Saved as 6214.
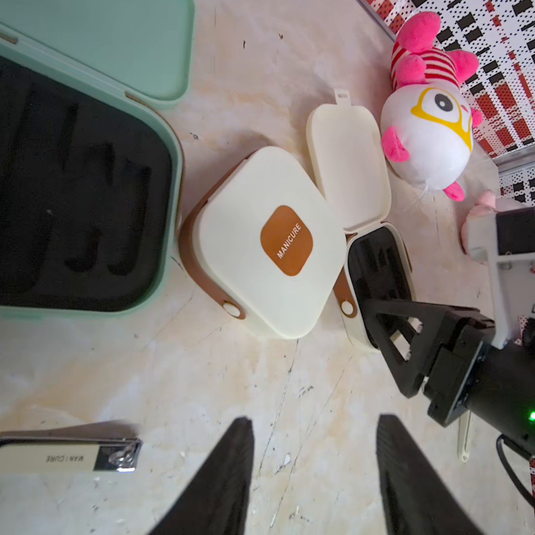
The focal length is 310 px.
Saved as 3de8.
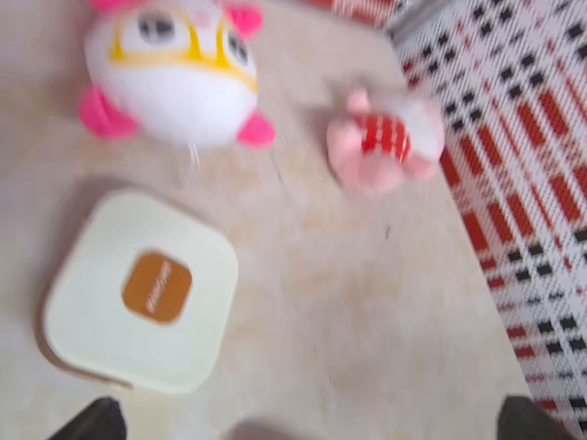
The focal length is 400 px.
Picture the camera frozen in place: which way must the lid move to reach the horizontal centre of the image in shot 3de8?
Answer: right
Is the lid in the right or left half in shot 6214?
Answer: right
